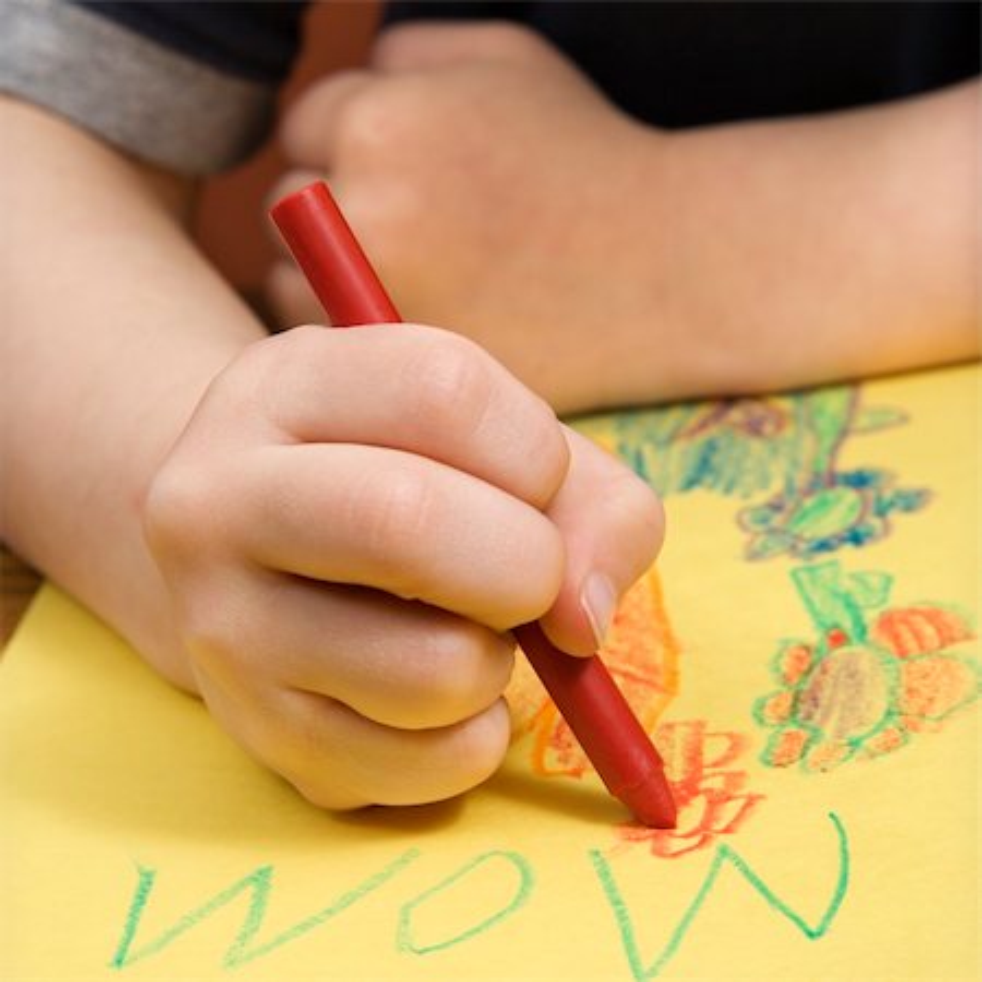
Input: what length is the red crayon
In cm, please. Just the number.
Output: 8.8
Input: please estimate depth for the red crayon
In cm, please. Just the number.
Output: 28.3
